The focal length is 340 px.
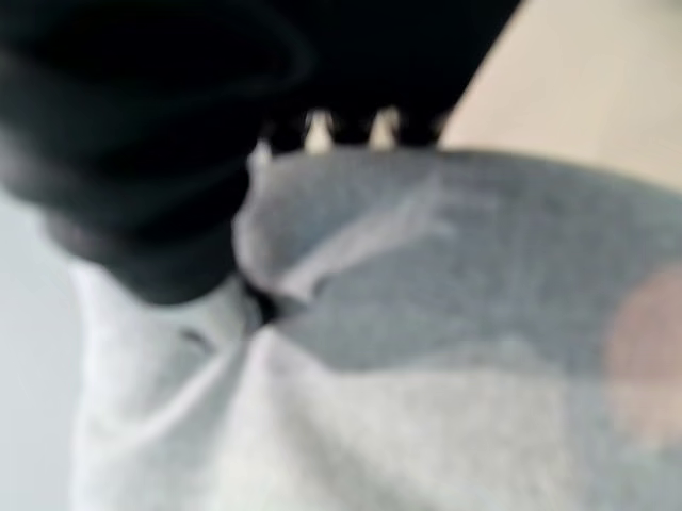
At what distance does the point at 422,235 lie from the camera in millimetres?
93

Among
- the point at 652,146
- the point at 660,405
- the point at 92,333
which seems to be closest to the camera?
the point at 660,405

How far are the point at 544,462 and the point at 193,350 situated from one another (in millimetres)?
88

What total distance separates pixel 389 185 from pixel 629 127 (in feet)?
0.55

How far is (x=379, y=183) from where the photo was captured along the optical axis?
0.323 ft

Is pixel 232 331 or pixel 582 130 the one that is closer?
pixel 232 331

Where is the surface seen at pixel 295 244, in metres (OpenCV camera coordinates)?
(-0.009, -0.008, 0.101)

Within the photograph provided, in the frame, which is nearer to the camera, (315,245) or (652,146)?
(315,245)

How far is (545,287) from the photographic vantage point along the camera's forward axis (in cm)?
8.3

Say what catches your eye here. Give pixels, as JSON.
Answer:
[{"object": "grey cushion", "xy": [426, 351]}]

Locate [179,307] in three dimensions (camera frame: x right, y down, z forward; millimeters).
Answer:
(-35, 8, 80)

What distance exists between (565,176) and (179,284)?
10.1 cm

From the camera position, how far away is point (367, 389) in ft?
0.28

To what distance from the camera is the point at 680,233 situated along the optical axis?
7.9cm

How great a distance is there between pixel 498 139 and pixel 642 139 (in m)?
0.08

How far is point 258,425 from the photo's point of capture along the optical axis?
8.7 centimetres

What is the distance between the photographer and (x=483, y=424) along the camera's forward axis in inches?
3.01

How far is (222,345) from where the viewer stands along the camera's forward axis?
0.304 ft
